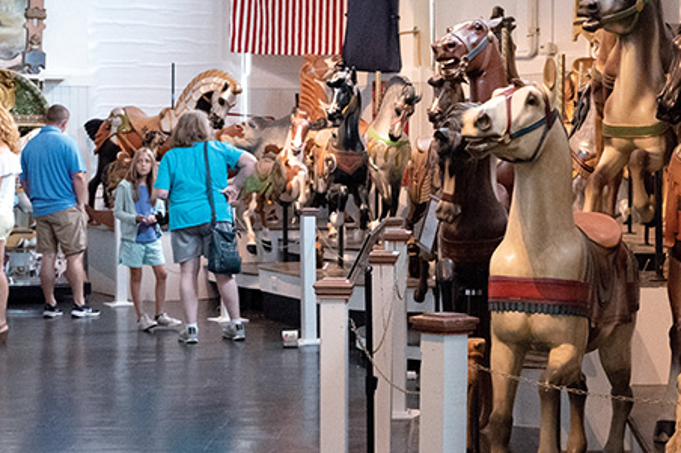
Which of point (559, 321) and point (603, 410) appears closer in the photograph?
point (559, 321)

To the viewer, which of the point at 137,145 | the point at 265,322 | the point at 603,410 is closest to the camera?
the point at 603,410

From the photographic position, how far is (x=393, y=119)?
1168 cm

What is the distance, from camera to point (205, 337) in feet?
39.0

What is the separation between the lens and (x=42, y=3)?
18318 millimetres

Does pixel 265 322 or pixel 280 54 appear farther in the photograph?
pixel 280 54

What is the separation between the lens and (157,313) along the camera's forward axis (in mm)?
12508

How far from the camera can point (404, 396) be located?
8283 mm

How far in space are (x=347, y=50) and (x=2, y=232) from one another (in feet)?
20.6

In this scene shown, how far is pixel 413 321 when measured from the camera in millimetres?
4311

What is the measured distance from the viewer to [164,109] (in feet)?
57.8

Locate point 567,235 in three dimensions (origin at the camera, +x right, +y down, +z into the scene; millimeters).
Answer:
(707, 29, 4683)

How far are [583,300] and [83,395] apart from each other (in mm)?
5205

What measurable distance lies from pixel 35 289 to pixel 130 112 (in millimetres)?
3256

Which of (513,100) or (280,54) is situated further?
(280,54)

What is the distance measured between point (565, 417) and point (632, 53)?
1.61m

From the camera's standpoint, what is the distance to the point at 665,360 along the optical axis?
6.57 meters

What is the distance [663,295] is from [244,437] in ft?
8.01

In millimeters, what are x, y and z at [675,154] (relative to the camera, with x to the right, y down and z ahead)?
(1209, -260, 5381)

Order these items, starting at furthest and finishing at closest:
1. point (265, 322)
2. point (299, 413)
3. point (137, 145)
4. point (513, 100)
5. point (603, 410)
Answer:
point (137, 145), point (265, 322), point (299, 413), point (603, 410), point (513, 100)

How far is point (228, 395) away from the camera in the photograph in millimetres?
9212

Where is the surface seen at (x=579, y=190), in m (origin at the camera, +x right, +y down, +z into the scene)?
(1.09, -0.16, 6.87)

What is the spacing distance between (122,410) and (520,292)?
4.55 meters
